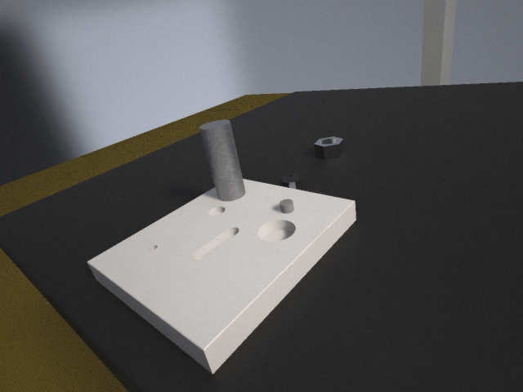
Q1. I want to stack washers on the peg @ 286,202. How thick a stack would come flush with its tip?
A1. 0.3 in.

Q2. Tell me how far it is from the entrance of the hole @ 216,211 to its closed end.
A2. 0.2 in.

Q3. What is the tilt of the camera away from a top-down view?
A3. 64°.

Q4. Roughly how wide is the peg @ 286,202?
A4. 0.4 in.

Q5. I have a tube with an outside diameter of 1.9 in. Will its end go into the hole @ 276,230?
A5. Nope.

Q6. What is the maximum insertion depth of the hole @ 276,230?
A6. 0.4 in.

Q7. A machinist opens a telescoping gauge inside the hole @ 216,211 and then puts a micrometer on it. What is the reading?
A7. 0.6 in.

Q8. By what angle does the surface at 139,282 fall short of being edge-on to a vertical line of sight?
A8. 90°.

